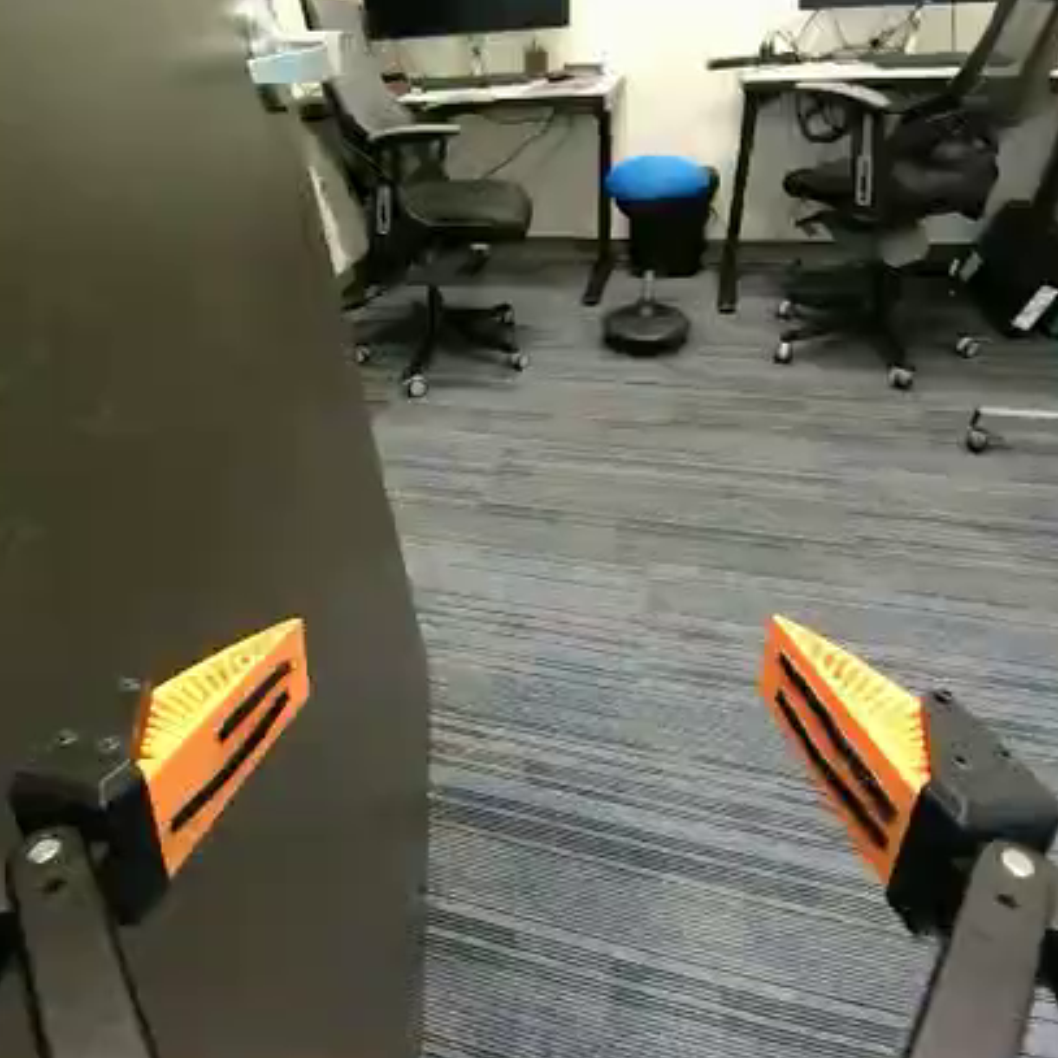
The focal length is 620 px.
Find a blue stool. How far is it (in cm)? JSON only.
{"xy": [664, 193], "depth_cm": 184.7}
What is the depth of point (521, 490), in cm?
166.0
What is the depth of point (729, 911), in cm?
87.4
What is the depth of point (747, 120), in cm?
235.3
